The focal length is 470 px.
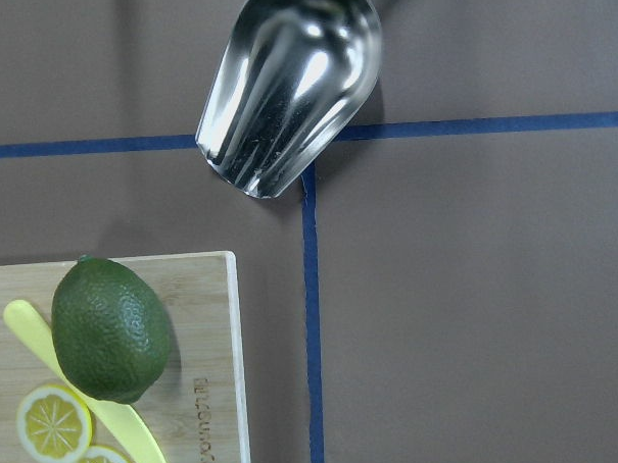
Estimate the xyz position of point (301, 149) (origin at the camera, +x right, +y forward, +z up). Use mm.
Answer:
(-5, 313, 55)

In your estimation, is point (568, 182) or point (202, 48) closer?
point (568, 182)

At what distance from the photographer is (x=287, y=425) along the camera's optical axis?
33.8 cm

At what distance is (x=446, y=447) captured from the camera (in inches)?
12.97

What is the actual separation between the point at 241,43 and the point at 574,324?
291 millimetres

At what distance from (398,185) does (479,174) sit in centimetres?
5.5

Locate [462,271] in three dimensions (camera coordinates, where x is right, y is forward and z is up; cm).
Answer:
(10.6, 32.7, -2.8)

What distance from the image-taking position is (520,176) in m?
0.322

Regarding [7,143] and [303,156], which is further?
[7,143]

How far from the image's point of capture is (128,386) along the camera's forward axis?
0.282 m

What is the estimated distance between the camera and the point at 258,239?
33.9cm

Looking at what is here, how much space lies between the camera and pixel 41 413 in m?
0.335

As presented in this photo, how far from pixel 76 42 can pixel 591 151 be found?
37.6 cm

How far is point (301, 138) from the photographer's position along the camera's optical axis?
0.313 meters

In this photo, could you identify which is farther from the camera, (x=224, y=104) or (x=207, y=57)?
(x=207, y=57)

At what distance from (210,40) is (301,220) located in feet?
0.481

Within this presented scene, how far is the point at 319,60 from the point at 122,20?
0.156 metres

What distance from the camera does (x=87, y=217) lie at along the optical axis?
1.153 feet

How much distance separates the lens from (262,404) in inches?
13.37

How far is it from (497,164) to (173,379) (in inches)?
10.62

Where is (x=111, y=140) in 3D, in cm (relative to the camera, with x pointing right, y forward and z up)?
(-14.6, 34.9, 6.8)
